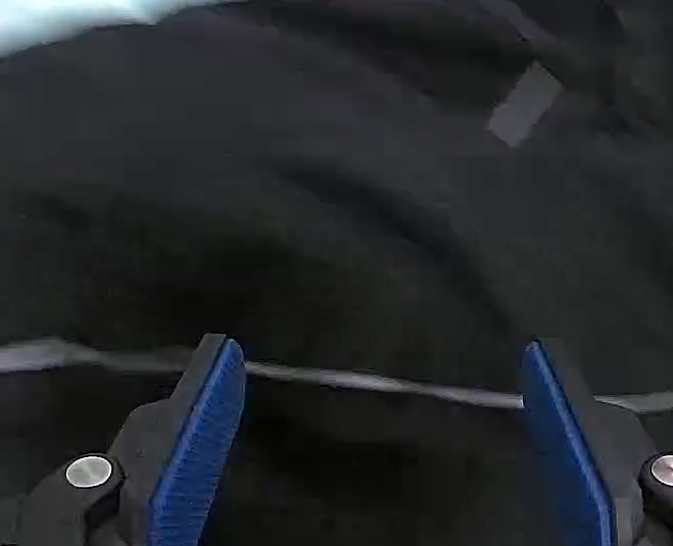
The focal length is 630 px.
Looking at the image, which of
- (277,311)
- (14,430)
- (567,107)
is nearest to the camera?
(14,430)

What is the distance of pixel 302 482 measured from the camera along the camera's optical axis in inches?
8.33

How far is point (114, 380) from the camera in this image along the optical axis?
0.665 feet

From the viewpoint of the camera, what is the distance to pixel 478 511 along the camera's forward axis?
0.223m

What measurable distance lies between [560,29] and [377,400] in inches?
7.47

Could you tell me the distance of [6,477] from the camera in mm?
183

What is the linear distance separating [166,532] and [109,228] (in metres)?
0.153

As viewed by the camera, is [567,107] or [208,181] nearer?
[208,181]

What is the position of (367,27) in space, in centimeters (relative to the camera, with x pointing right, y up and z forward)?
(1.2, 10.4, 25.3)

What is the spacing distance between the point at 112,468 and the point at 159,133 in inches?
6.62

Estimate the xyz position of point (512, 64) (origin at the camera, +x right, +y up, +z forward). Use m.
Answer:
(0.079, 0.093, 0.265)

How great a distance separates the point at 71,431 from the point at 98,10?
7.00 inches

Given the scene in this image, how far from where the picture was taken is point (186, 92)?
23.5 centimetres

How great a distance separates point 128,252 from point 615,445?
0.573ft

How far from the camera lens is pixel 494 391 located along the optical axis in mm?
238

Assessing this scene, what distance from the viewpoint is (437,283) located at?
243 mm

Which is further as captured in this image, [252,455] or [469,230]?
[469,230]

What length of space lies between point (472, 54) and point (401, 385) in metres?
0.144

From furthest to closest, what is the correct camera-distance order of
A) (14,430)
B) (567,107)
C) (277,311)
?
(567,107)
(277,311)
(14,430)

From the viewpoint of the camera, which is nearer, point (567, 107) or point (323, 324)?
point (323, 324)

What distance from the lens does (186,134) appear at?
0.755ft

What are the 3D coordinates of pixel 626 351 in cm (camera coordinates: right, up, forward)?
(12.5, -3.7, 25.2)

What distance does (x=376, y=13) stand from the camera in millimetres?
255
